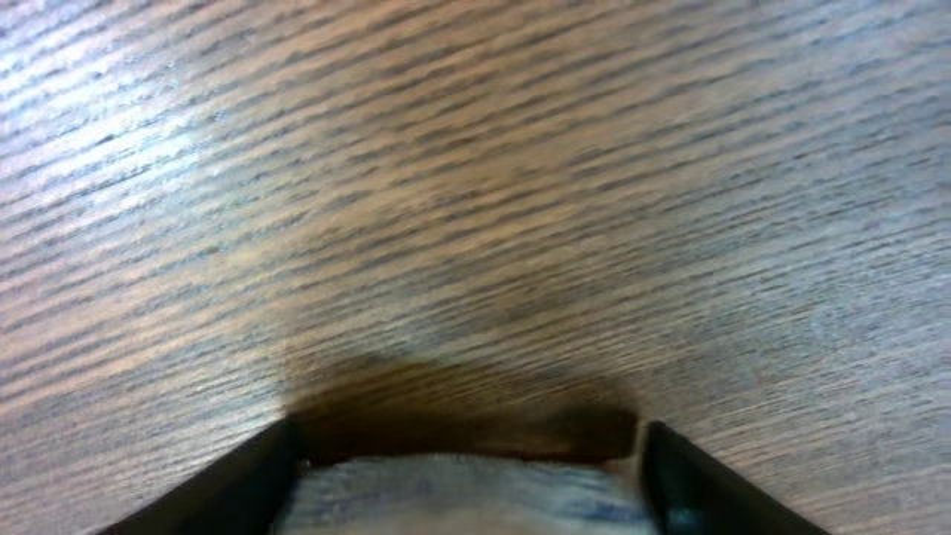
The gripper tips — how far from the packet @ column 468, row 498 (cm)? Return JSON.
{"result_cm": 1.1}
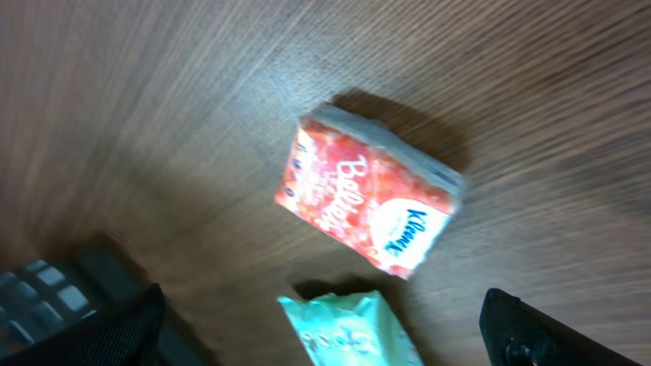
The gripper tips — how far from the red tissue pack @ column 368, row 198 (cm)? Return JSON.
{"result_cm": 5.4}
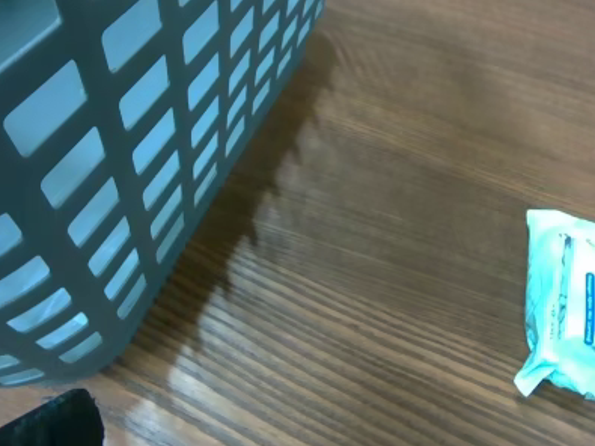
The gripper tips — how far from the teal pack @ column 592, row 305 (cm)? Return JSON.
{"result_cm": 20.6}
